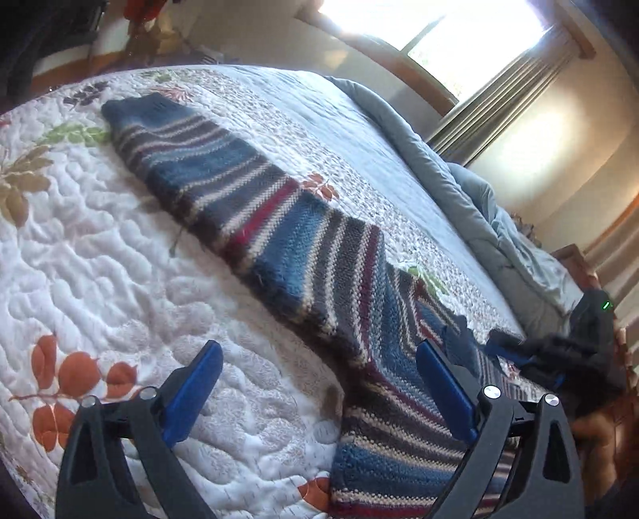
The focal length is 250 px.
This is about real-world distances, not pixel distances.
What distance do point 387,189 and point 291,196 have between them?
41.4 cm

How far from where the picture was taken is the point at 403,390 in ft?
0.584

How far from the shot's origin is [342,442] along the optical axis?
0.137m

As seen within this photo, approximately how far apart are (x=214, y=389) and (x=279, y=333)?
0.059 m

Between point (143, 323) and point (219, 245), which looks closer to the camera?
point (143, 323)

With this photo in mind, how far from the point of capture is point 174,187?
158 mm

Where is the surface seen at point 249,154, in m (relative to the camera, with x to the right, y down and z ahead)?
(-0.082, -0.136, 0.255)

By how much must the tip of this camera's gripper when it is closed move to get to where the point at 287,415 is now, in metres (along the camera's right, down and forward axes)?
(-0.019, 0.053, 0.000)

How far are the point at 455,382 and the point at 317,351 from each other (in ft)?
0.345

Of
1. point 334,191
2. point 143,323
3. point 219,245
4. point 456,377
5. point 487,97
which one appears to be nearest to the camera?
point 456,377

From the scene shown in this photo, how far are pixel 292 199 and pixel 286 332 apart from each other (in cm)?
14.6

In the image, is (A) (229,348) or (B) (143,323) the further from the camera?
(A) (229,348)

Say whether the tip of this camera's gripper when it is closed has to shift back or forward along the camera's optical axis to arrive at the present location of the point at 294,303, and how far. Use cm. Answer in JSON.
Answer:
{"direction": "forward", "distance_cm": 2.7}

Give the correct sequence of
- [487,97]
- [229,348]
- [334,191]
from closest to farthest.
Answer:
[229,348]
[334,191]
[487,97]

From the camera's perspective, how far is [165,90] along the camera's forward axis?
240mm

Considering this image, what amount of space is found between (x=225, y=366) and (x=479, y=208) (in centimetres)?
118.1

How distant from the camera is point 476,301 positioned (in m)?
0.513

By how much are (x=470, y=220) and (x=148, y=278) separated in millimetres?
948

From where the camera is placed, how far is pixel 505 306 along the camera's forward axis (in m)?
0.675

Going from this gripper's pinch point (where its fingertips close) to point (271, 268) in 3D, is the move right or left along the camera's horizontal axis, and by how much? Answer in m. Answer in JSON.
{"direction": "left", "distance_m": 0.032}

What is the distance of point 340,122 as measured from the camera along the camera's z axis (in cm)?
67.5

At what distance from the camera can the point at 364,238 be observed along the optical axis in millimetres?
262

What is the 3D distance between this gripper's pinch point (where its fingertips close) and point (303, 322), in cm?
3.1

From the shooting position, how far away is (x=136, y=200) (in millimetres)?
141

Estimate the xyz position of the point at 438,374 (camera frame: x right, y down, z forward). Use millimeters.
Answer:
(52, 45, 92)

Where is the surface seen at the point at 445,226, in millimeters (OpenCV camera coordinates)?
(426, -154, 740)

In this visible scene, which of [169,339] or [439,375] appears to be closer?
[439,375]
